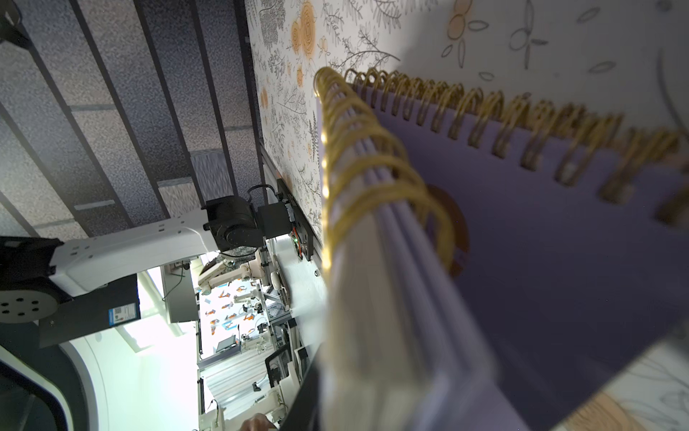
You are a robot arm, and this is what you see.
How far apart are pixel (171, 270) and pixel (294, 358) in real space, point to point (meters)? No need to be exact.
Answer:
about 0.57 meters
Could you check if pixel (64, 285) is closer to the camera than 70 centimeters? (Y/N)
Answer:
Y
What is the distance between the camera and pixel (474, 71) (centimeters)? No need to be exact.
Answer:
about 11 centimeters
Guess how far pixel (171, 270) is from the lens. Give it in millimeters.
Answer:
about 917 millimeters
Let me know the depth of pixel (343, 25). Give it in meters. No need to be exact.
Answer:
about 0.19 meters
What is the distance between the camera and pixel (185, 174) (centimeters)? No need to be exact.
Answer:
about 64 centimeters
